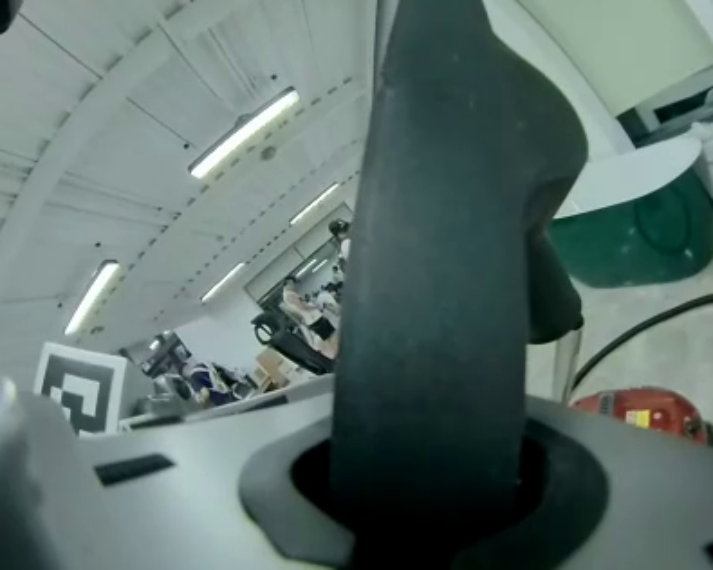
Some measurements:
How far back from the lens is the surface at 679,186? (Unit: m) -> 0.507 meters.
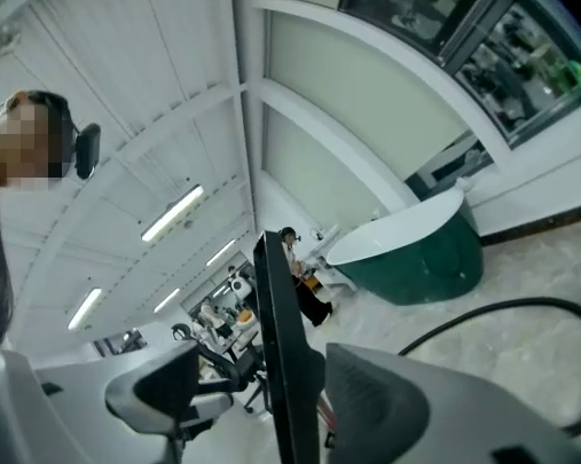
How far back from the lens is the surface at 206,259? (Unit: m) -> 4.523 meters.
